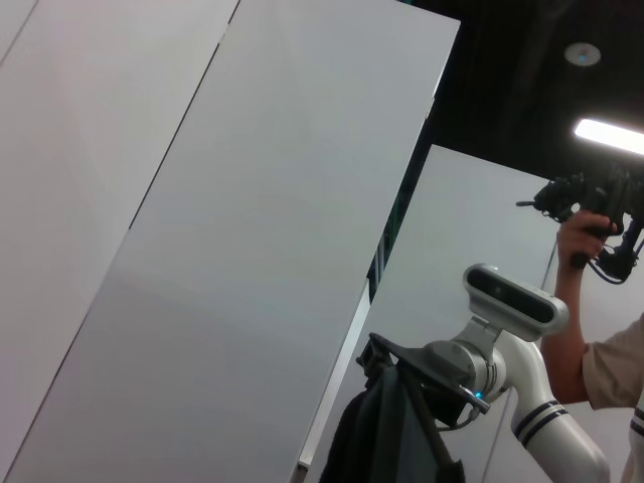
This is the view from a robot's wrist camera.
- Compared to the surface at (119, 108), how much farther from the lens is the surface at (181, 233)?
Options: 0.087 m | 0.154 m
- 0.154 m
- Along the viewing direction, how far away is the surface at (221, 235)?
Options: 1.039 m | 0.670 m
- 1.039 m
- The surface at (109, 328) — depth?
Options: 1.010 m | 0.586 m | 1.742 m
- 1.010 m
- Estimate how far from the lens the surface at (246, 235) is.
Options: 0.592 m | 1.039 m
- 1.039 m
